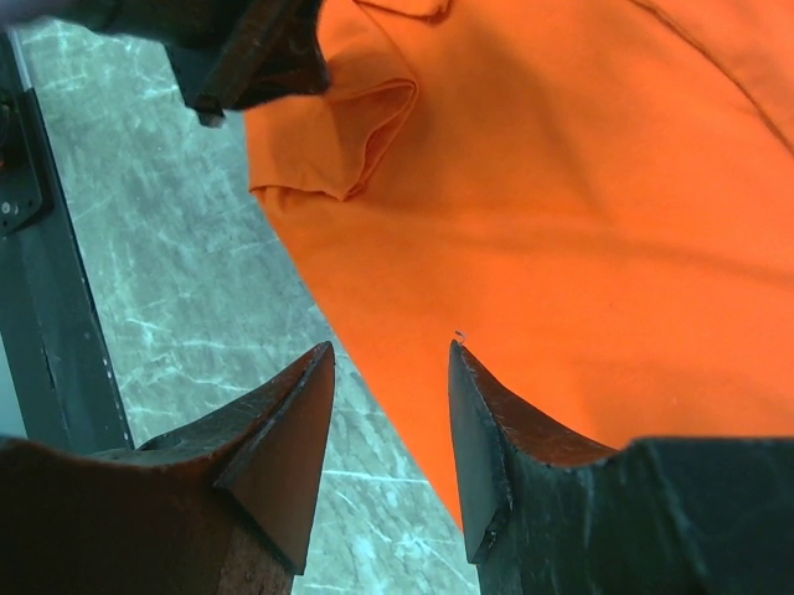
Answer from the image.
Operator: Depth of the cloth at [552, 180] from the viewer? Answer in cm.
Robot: I'd say 26.2 centimeters.
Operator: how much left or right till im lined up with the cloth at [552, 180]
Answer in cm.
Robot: Estimate: 8.3 centimeters to the right.
